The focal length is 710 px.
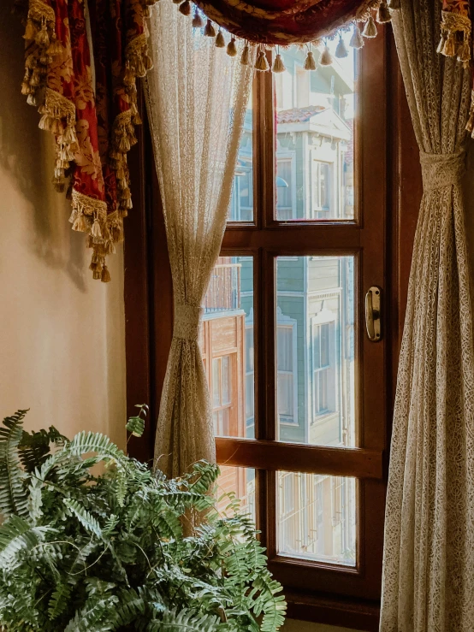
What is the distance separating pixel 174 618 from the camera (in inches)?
45.9

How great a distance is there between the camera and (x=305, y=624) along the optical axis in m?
1.95

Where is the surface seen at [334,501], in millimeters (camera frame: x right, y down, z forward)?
(271, 513, 1963)

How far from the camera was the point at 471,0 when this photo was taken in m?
1.50

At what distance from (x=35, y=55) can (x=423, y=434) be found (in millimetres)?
1195

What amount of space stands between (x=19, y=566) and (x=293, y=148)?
1278 millimetres

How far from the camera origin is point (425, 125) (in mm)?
1640

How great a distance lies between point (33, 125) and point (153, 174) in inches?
17.4

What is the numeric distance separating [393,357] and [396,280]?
0.67ft

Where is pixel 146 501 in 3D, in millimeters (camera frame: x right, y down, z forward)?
(-169, 348, 1331)

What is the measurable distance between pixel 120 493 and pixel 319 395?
784mm

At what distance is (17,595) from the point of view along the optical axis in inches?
44.4

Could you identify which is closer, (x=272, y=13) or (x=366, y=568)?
(x=272, y=13)

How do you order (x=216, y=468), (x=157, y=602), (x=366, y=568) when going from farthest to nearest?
1. (x=366, y=568)
2. (x=216, y=468)
3. (x=157, y=602)

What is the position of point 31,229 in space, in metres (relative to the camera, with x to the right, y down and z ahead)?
(-0.49, -0.21, 1.69)

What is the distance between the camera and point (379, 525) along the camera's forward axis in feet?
6.19

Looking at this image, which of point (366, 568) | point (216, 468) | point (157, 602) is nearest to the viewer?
point (157, 602)

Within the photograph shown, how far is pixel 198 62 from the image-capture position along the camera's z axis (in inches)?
74.2

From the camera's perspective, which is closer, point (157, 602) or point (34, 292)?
point (157, 602)

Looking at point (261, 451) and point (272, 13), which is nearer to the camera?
point (272, 13)

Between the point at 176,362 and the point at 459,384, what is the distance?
0.74m

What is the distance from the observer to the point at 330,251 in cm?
189

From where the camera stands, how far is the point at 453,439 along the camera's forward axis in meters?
1.63
